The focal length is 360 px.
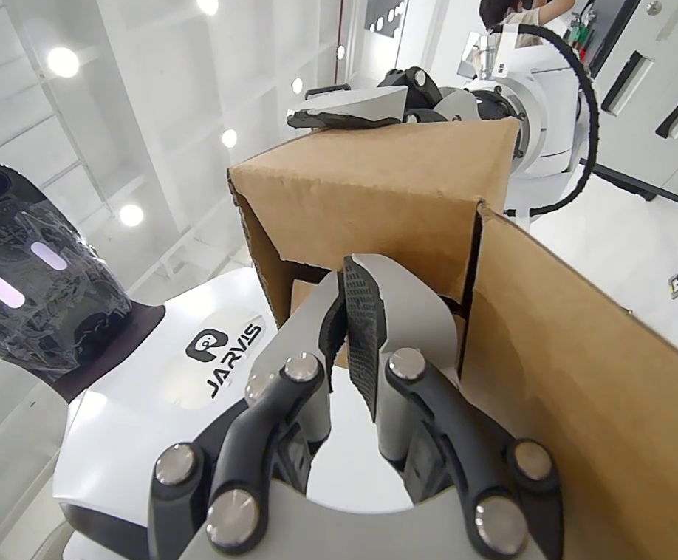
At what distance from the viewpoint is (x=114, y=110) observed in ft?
13.304

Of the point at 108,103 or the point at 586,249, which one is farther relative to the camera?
the point at 108,103

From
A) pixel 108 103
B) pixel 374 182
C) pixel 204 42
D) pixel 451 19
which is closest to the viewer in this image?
pixel 374 182

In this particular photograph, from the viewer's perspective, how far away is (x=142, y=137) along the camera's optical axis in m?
4.183

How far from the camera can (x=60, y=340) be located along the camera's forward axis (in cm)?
37.4

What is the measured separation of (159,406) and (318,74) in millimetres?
7210

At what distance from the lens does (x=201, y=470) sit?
7.1 cm

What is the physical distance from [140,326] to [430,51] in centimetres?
690.2

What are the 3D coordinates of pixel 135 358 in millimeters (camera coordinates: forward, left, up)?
(335, 185, -72)

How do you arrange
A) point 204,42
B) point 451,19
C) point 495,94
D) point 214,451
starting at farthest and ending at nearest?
1. point 451,19
2. point 204,42
3. point 495,94
4. point 214,451

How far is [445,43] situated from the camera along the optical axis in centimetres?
563.5

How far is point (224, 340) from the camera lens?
0.319 meters

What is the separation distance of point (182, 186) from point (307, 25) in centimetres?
347.4

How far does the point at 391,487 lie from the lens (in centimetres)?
31.2

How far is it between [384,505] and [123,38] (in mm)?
4928

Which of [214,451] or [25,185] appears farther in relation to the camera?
[25,185]

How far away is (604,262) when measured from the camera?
208.8cm

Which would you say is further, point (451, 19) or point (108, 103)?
point (451, 19)

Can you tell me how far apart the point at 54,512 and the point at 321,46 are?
751.2 centimetres

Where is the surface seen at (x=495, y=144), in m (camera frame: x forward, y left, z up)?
(0.114, -0.051, 0.045)

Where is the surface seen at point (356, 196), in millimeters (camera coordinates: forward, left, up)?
(105, -4, 24)

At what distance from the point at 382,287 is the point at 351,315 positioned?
0.069 ft

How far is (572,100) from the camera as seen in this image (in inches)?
10.04
